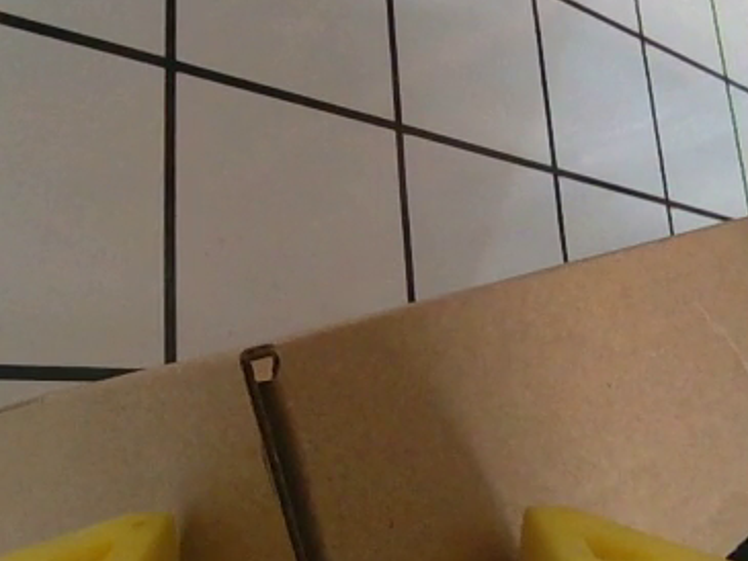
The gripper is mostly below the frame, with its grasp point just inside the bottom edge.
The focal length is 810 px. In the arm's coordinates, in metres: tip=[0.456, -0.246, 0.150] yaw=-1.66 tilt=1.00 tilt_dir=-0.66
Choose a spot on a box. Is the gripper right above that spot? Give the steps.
Box: at (660, 387)
Spot straight below the gripper: (344, 549)
Error right in the picture ~ 0.054 m
Error up in the picture ~ 0.023 m
Picture right, in the arm's axes = (cos(yaw), sin(yaw)) = (cos(-1.66), sin(-1.66)) = (-0.089, -0.996)
Picture up, in the arm's axes = (-sin(yaw), cos(yaw)) = (0.996, -0.089)
Move = error right * picture right + error up * picture up = 0.054 * (-0.089, -0.996) + 0.023 * (0.996, -0.089) = (0.018, -0.056) m
Goal = tip + move = (0.456, -0.246) + (0.018, -0.056) = (0.474, -0.302) m
Distance to move = sqrt(0.018**2 + (-0.056)**2) = 0.059 m
Lined up (within 0.02 m)? 0.059 >= 0.02, so no
